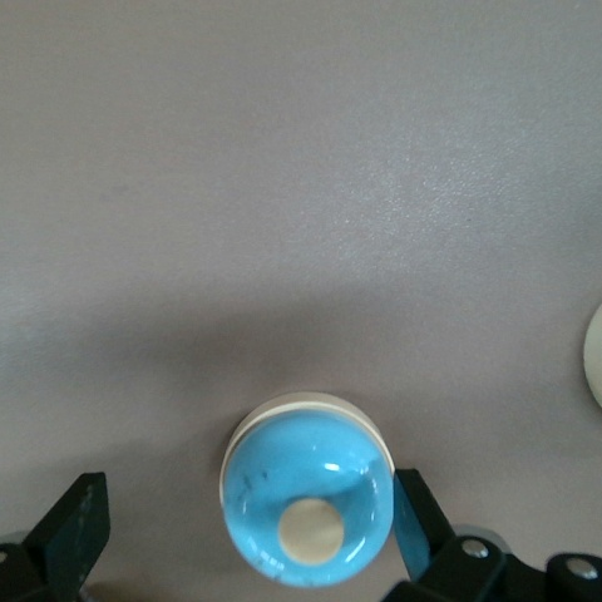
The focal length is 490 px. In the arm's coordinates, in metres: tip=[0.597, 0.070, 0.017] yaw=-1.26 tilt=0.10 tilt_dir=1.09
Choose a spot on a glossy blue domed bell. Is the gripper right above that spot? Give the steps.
Glossy blue domed bell: pixel (307, 504)
Going straight down, the gripper lands at: (250, 479)
Error right in the picture ≈ 0.020 m
Error up in the picture ≈ -0.001 m
Picture right, in the arm's axes = (cos(yaw), sin(yaw)) = (cos(-1.26), sin(-1.26)) = (0.306, -0.952)
Picture up, in the arm's axes = (-sin(yaw), cos(yaw)) = (0.952, 0.306)
Move = error right * picture right + error up * picture up = 0.020 * (0.306, -0.952) + (-0.001) * (0.952, 0.306) = (0.005, -0.019) m
Goal = tip + move = (0.597, 0.070) + (0.005, -0.019) = (0.602, 0.051) m
Length of the move = sqrt(0.005^2 + (-0.019)^2) = 0.01965 m
Lined up (within 0.02 m)? 0.01965 < 0.02, so yes
